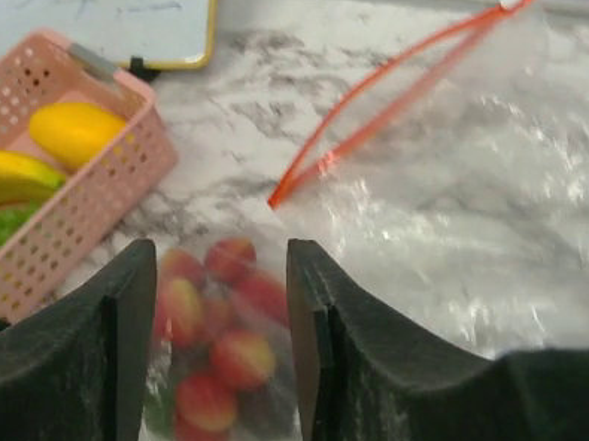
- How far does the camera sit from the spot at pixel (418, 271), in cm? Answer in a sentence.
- I'd estimate 44.4 centimeters.
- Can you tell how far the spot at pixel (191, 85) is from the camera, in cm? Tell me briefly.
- Somewhere near 59.8 centimeters.
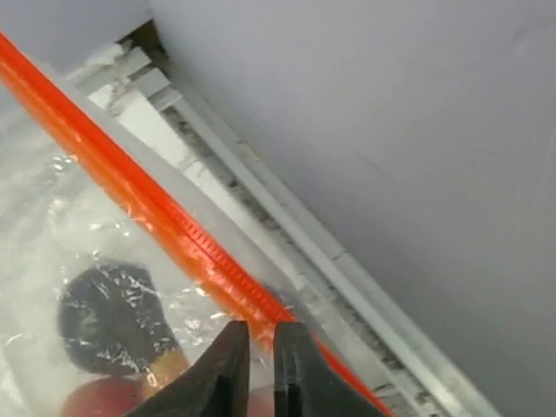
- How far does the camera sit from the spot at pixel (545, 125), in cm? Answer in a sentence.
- I'd estimate 16.8 centimeters.
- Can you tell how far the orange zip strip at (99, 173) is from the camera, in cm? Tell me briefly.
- Somewhere near 15.9 centimeters.
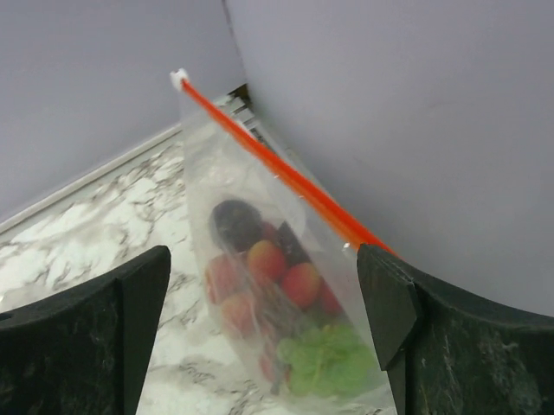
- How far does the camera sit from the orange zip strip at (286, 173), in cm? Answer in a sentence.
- I'd estimate 19.5 centimeters.
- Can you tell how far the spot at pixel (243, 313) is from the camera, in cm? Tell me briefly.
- Somewhere near 30.1 centimeters.
